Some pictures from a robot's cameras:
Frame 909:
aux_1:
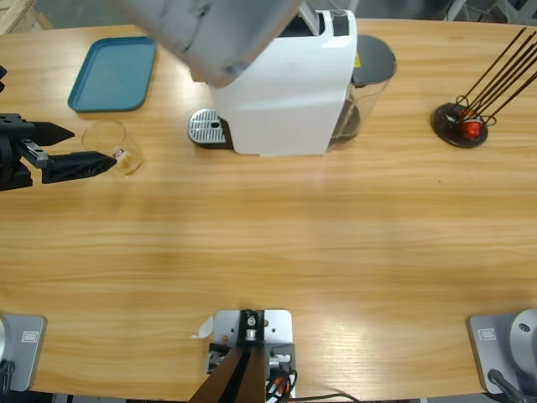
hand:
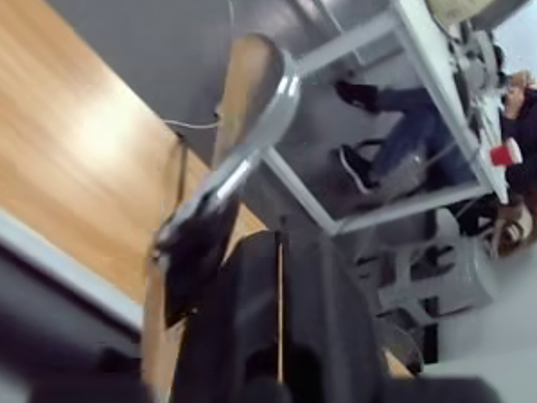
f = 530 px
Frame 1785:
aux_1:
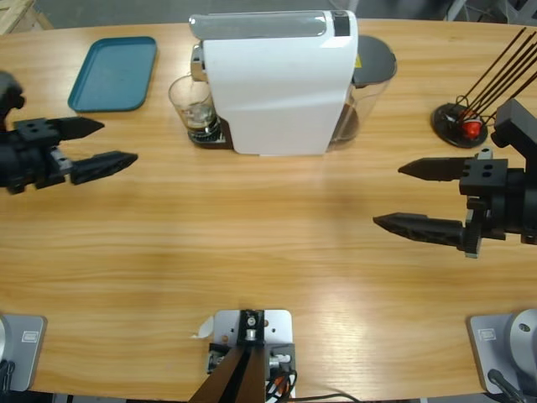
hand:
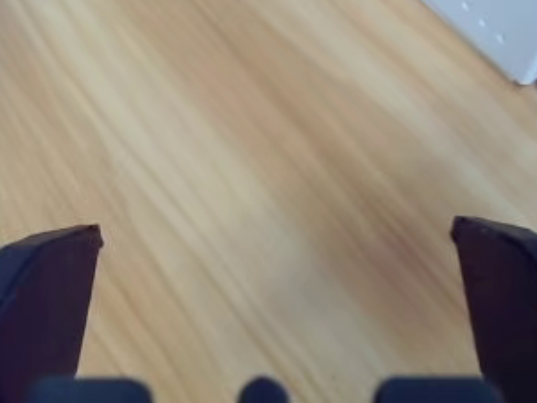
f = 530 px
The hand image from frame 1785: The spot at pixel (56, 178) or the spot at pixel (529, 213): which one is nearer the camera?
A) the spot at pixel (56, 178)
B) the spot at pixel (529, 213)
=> B)
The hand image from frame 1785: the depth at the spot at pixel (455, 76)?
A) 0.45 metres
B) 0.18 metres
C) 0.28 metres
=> C)
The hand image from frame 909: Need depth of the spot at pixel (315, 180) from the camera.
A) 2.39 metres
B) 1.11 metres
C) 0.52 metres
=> A)
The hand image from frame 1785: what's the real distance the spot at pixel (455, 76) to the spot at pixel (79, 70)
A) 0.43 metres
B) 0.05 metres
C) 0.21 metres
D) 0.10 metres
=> C)
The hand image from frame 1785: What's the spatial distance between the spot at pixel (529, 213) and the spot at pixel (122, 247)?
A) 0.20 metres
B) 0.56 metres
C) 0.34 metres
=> A)
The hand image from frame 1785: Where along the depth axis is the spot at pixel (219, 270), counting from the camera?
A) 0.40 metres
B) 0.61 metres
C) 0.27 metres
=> C)
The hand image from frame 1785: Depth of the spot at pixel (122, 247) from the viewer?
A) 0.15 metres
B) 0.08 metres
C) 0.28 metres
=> C)
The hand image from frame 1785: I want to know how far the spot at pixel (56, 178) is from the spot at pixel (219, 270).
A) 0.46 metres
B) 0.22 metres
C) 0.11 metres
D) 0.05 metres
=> C)
